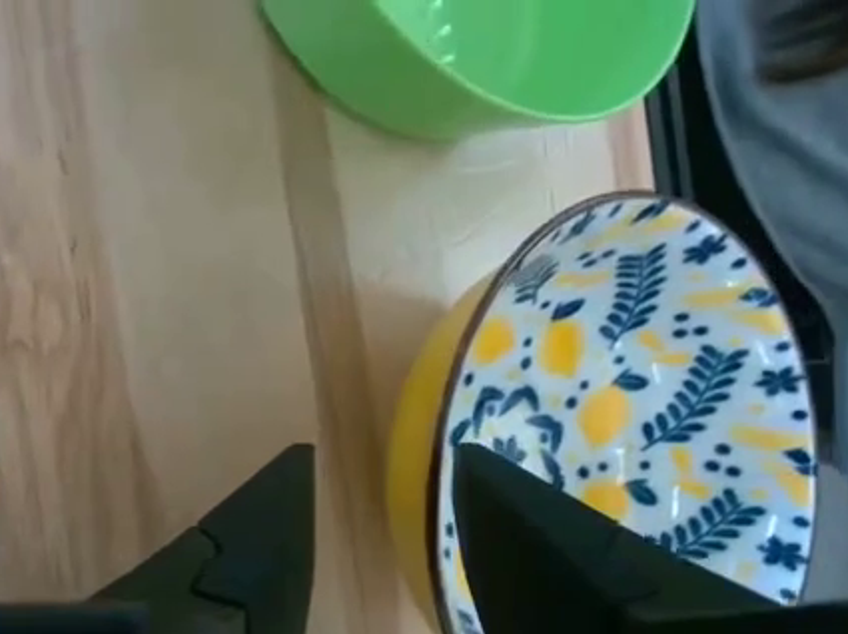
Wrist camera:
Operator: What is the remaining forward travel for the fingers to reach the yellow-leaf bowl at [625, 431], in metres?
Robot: 0.057 m
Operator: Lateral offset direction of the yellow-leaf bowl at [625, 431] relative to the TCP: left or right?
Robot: right
